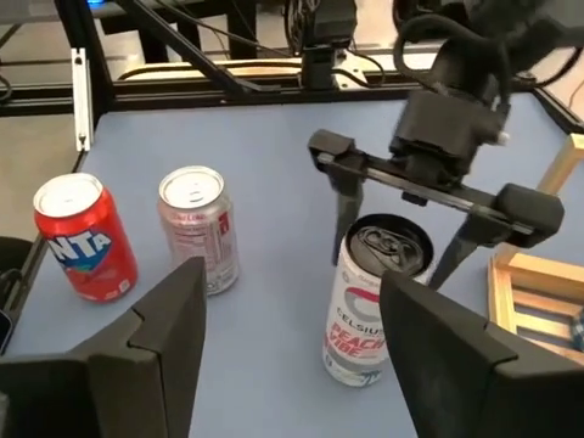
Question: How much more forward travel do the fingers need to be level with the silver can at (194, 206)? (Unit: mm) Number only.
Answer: 214

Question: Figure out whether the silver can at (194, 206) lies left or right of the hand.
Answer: left

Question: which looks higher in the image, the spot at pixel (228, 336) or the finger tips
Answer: the finger tips

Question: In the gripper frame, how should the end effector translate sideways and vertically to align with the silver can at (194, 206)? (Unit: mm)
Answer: left 73; down 46

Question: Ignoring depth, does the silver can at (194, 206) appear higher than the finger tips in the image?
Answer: yes

